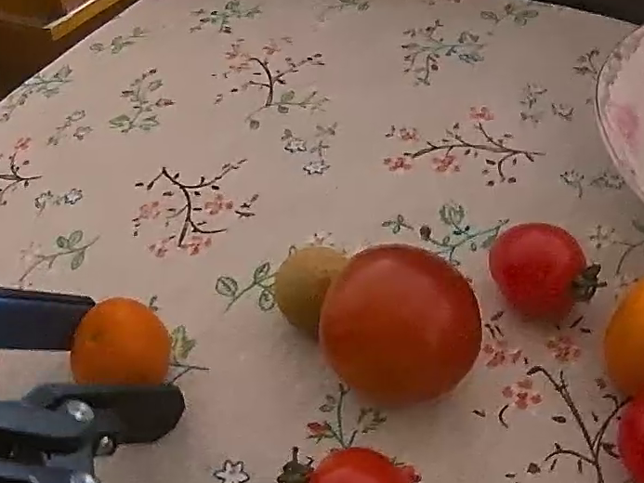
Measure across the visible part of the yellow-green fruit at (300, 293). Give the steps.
Actual span ≈ 2.4 cm
Endpoints: (289, 322), (320, 246)
Span in pixels = √((320 − 289)² + (322 − 246)²) = 82 px
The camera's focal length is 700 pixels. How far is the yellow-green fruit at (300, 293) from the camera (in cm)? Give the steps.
Depth = focal length × actual span ÷ span in pixels = 700 × 2.4 ÷ 82 = 20.5 cm
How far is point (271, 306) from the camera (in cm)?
22.3
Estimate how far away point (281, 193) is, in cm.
25.5
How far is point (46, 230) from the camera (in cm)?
26.0
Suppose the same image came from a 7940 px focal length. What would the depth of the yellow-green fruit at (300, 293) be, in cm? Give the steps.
Depth = focal length × actual span ÷ span in pixels = 7940 × 2.4 ÷ 82 = 232.4 cm
